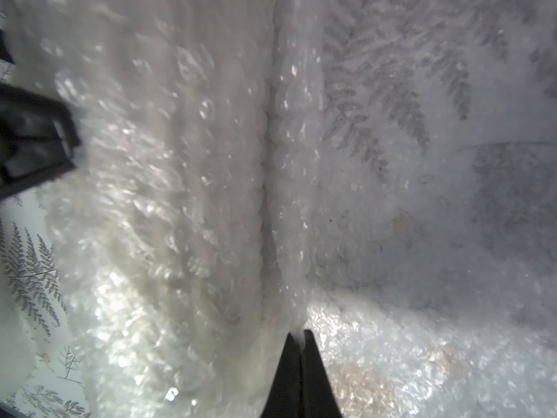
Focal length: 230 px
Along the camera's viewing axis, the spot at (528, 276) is 8.9 cm out.
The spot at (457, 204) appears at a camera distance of 9.3 cm.
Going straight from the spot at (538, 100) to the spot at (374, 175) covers 6.2 cm.
